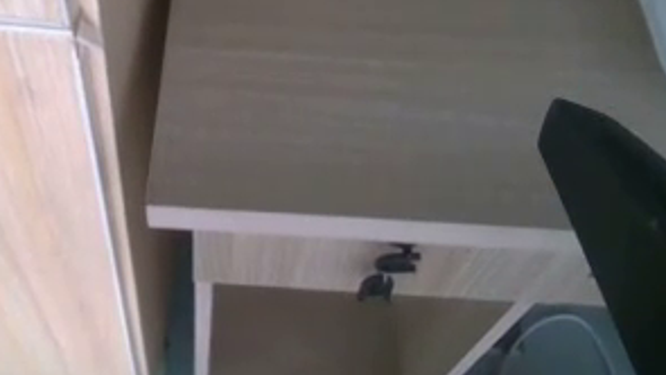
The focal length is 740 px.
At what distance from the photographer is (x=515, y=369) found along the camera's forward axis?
117.4 cm

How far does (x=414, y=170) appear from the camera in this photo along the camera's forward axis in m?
0.49

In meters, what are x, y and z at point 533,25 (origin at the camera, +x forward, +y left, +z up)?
(0.581, -0.139, 0.116)

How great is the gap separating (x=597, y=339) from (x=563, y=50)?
2.483 feet

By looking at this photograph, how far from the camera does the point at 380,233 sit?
476 millimetres

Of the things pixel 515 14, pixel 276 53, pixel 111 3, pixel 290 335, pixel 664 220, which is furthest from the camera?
pixel 290 335

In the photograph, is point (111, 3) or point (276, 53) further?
point (276, 53)

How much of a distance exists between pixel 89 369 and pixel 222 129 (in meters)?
0.48

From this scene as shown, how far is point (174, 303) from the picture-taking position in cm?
104.7

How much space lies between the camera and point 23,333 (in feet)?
2.46

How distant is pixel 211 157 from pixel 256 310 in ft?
1.95

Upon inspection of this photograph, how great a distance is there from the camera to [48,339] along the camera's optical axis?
766 mm

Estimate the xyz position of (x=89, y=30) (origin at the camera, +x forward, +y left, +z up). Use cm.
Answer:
(38.2, 13.0, 8.3)

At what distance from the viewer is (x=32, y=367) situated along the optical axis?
84.8cm

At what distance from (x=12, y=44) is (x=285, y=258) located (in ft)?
0.80

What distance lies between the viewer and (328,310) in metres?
1.06

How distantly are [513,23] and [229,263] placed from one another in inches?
10.59

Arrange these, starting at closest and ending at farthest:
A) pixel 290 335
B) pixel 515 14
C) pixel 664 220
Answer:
pixel 664 220 → pixel 515 14 → pixel 290 335

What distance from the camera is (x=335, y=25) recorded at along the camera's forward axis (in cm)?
54.9

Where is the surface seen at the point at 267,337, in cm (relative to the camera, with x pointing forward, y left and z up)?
(102.1, 9.4, -20.2)

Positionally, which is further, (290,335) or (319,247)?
(290,335)

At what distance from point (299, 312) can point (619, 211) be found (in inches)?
37.38

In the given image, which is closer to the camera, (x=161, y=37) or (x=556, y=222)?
(x=556, y=222)
